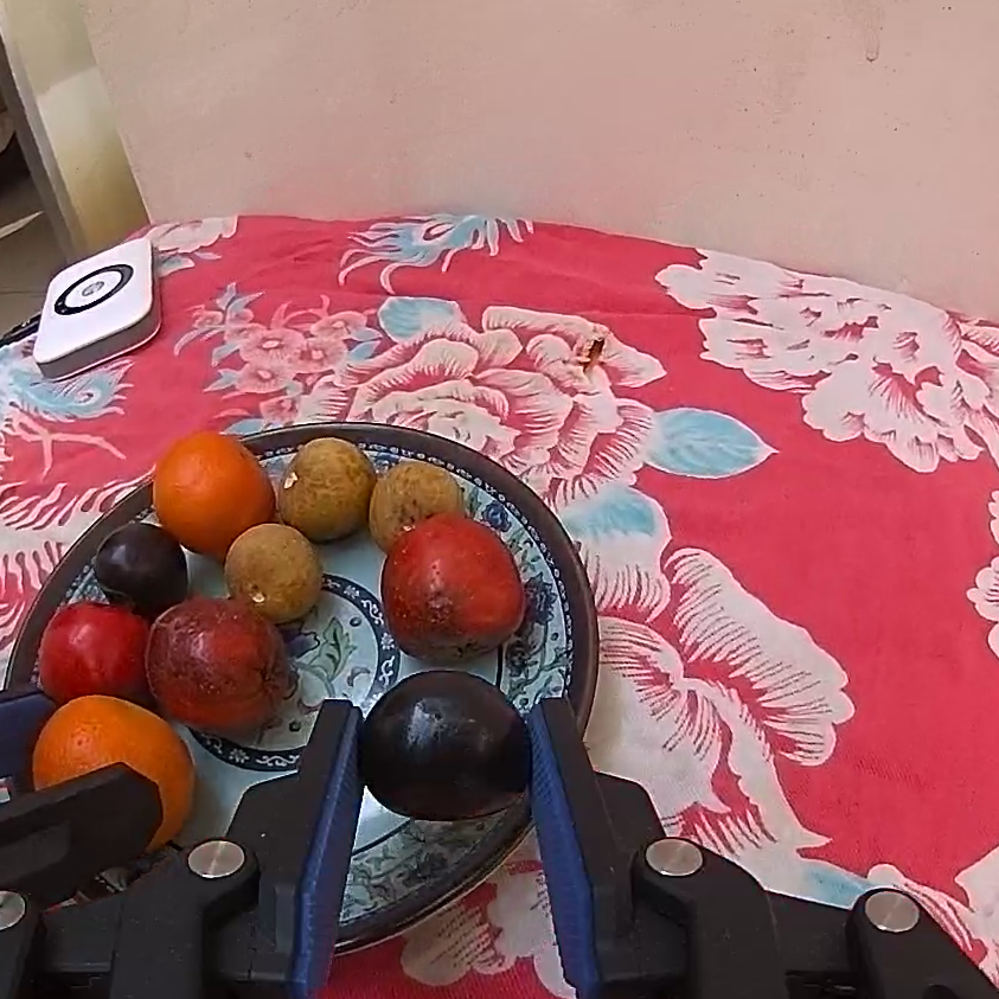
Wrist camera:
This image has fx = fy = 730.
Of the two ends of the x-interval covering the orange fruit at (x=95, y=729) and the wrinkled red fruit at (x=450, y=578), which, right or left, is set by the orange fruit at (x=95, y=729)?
Left.
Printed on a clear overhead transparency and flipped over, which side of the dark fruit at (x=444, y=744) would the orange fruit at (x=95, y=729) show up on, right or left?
Right.
